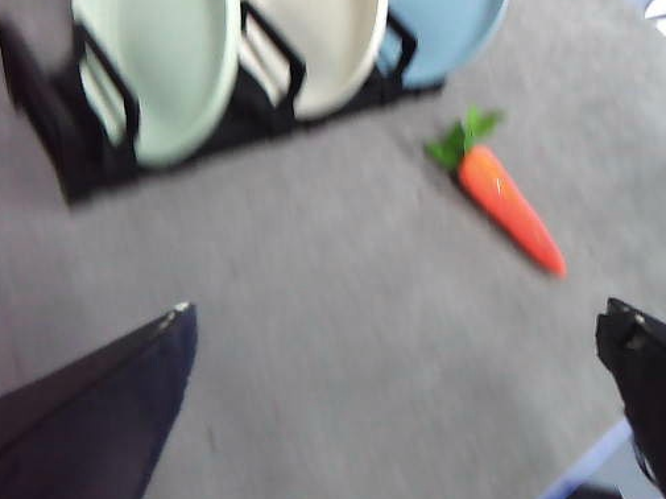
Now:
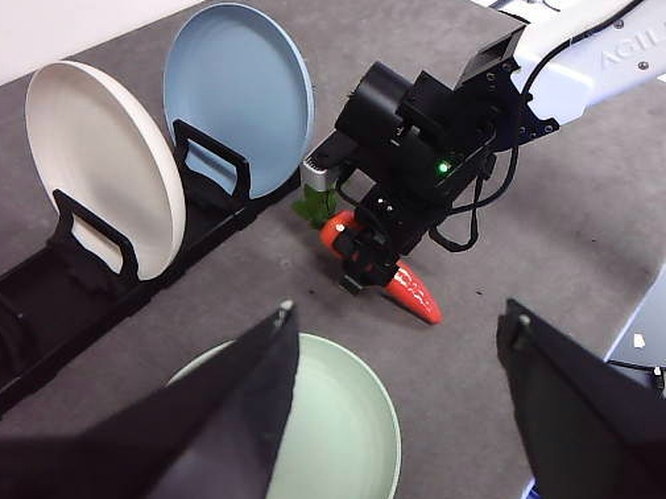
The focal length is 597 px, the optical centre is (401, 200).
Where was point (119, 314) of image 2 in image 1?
[261, 133]
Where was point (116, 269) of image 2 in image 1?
[274, 91]
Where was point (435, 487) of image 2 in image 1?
[524, 397]
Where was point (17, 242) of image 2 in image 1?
hidden
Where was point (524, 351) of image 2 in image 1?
on the gripper
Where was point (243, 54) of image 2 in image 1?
out of view
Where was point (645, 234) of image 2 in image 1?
out of view
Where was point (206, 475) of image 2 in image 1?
on the gripper
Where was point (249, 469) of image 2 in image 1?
on the gripper
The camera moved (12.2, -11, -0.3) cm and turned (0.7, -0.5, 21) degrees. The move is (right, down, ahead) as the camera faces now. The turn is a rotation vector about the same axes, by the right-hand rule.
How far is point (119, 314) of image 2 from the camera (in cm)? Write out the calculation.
Same point in image 1: (261, 133)
Lens distortion: small
Without the rotation = (261, 133) rotated by (-0.7, 0.5, -21) degrees = (253, 194)
Shift in x = 253 - 119 = 134 px
Pixels from centre = 253 - 401 = -148 px
Depth = (focal length · move right - pixels from centre · move ahead) / shift = (597 · 12.2 - (-148) · (-0.3)) / 134 = (7283.4 - 44.4) / 134 = 7239 / 134 = 54.0 cm
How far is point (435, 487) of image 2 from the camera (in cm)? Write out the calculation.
Same point in image 1: (524, 397)
Lens distortion: small
Without the rotation = (524, 397) rotated by (-0.7, 0.5, -21) degrees = (594, 347)
Shift in x = 594 - 435 = 159 px
Pixels from centre = 594 - 401 = 193 px
Depth = (focal length · move right - pixels from centre · move ahead) / shift = (597 · 12.2 - 193 · (-0.3)) / 159 = (7283.4 - (-57.9)) / 159 = 7341.3 / 159 = 46.2 cm
